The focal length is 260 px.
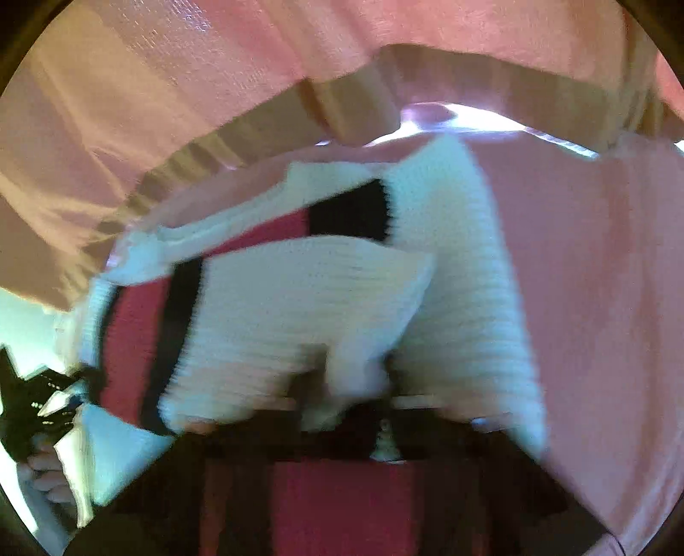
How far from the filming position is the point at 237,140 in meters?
0.217

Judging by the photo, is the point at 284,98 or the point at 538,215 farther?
the point at 284,98

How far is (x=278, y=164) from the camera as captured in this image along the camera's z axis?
240mm

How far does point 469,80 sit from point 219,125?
0.228 meters

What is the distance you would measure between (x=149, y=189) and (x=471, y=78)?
1.185 ft

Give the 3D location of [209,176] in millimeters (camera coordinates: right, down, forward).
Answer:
(-150, -124, 252)

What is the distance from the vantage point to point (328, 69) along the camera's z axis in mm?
152

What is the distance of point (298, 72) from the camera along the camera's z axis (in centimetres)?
16.4

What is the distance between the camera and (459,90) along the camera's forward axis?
0.163 meters

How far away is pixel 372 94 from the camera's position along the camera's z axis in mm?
173

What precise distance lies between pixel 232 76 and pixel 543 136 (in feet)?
0.929

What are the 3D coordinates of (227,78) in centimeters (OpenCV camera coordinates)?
(-9.6, -17.4, 15.4)

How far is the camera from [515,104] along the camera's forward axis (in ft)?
0.488

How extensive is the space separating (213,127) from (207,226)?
100 millimetres

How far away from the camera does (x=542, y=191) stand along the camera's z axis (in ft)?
0.485

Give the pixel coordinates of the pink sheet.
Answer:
(599, 300)

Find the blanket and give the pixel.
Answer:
[214, 64]
